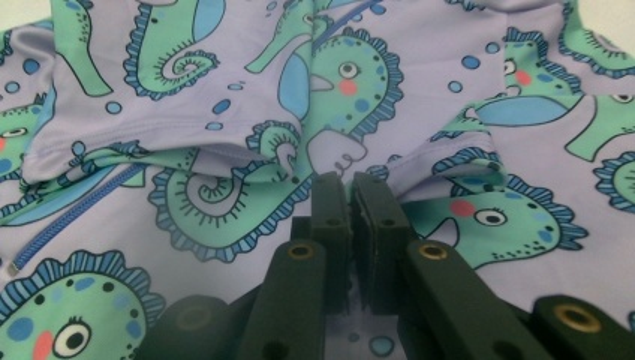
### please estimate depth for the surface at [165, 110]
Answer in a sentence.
The distance between the lens and the surface at [165, 110] is 13.4 cm.

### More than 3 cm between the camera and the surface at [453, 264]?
yes

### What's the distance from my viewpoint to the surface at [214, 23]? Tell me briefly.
The depth of the surface at [214, 23] is 17.0 cm.

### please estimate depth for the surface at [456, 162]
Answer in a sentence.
Seen from the camera, the surface at [456, 162] lies at a depth of 9.0 cm.

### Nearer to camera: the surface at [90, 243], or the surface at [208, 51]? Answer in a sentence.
Between the surface at [90, 243] and the surface at [208, 51], the one closer to the camera is the surface at [90, 243].

